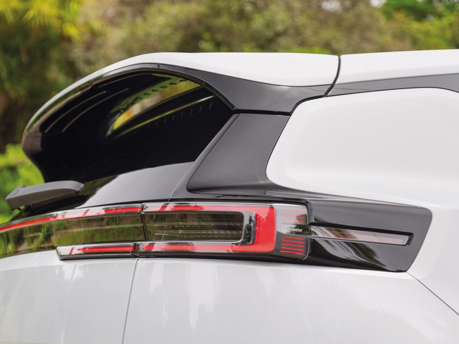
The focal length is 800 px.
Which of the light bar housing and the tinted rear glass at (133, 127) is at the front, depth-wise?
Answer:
The light bar housing.
